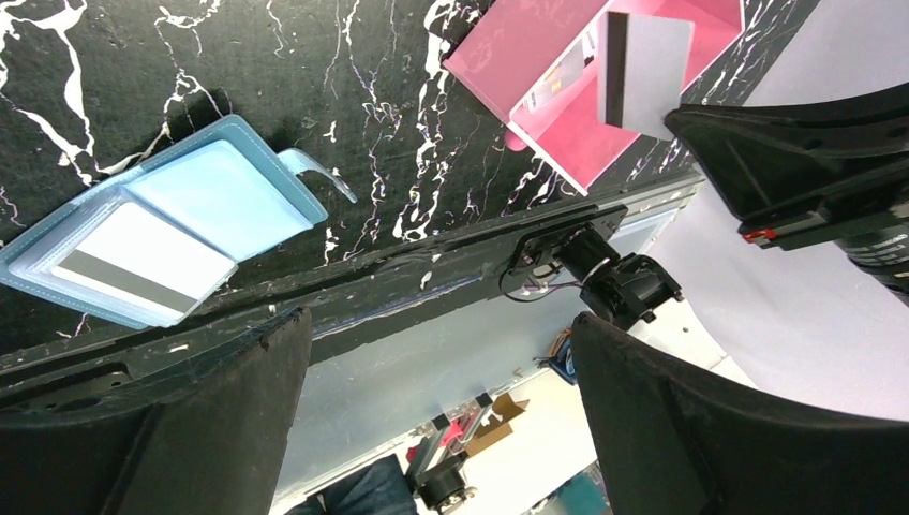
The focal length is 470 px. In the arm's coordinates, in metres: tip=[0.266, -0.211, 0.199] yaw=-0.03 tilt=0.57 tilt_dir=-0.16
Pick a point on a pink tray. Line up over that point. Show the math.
Pink tray: pixel (522, 37)
Going straight down, the gripper lands at: (253, 53)
Offset right in the picture: about 0.147 m
Offset up in the picture: about -0.015 m (as if seen from straight overhead; perspective puts the point's pixel above the landing spot)
Picture right, in the arm's axes = (cos(yaw), sin(yaw)) = (cos(-0.03), sin(-0.03)) = (1.000, -0.030)
Picture up, in the arm's axes = (-sin(yaw), cos(yaw)) = (0.030, 1.000)
Move = offset right * picture right + offset up * picture up = 0.147 * (1.000, -0.030) + (-0.015) * (0.030, 1.000) = (0.147, -0.019) m
Target = tip + move = (0.266, -0.211) + (0.147, -0.019) = (0.413, -0.230) m
Distance to move = sqrt(0.147^2 + (-0.019)^2) = 0.148 m
Lined up before the move (within 0.02 m)? 0.148 >= 0.02, so no
